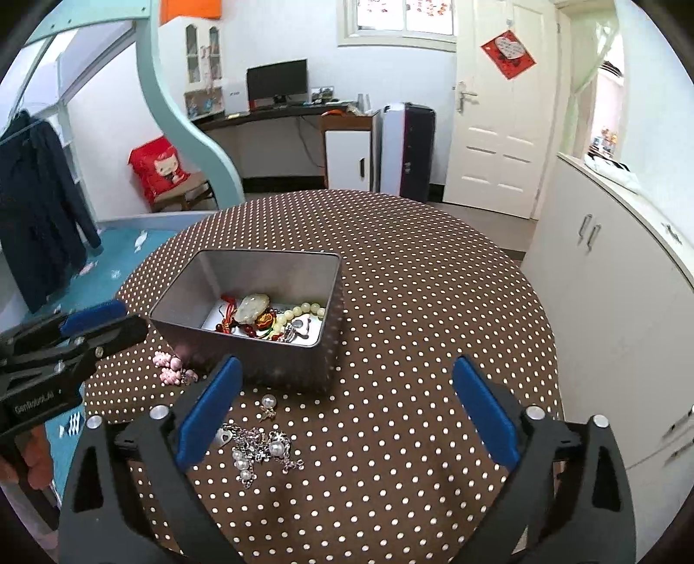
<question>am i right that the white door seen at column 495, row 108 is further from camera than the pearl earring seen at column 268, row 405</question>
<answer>yep</answer>
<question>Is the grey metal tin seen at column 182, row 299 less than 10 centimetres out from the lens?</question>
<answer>nope</answer>
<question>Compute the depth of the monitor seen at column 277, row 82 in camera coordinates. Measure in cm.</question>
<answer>160.8 centimetres</answer>
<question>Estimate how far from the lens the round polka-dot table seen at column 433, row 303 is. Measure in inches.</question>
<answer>10.5 inches</answer>
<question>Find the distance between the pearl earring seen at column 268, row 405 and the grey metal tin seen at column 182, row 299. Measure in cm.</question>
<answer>12.3 centimetres</answer>
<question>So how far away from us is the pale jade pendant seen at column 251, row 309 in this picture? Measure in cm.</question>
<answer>24.4 centimetres</answer>
